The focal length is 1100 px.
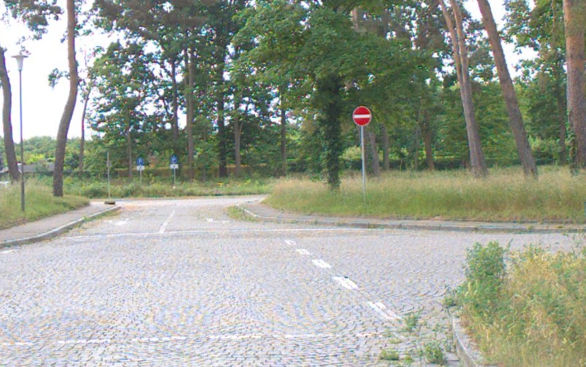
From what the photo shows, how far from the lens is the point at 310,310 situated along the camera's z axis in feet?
39.7

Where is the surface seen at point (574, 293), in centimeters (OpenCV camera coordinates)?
(196, 73, 781)

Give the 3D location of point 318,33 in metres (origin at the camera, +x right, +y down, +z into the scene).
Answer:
(0.84, -4.77, 36.60)

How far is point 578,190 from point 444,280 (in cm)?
1552

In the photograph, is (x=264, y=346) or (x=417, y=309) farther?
(x=417, y=309)

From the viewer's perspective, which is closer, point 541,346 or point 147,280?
point 541,346

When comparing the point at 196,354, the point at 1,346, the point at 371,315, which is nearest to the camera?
the point at 196,354

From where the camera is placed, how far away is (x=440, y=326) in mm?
10466

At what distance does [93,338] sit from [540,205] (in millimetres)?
21865

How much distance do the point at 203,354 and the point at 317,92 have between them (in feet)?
107

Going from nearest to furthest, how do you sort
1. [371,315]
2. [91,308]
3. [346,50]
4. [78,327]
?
[78,327] → [371,315] → [91,308] → [346,50]

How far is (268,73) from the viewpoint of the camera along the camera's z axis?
125 feet

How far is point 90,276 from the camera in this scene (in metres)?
16.6

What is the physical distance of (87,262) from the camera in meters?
19.1

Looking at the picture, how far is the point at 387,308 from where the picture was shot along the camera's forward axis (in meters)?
12.2

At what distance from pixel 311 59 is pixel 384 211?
8.13 metres

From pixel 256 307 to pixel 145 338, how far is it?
7.95 ft

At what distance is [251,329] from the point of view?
35.0ft

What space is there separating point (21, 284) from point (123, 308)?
3984 millimetres

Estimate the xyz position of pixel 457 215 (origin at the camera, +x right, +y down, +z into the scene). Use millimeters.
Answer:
(4643, 863, 31272)

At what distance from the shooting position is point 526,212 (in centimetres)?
2996

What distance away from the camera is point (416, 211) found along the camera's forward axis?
32.7m

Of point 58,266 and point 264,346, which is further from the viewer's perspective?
point 58,266
